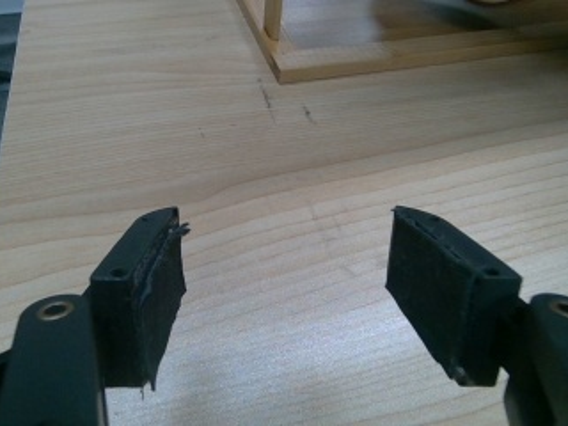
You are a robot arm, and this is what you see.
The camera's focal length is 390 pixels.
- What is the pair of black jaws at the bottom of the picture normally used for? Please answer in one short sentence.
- They are used for gripping and picking up objects.
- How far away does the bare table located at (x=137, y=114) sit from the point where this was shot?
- around 214 millimeters
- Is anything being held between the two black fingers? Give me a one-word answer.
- No
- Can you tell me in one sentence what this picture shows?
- Two black gripper fingers are spread apart over a light wooden surface, with part of a wooden frame or rack visible at the top.
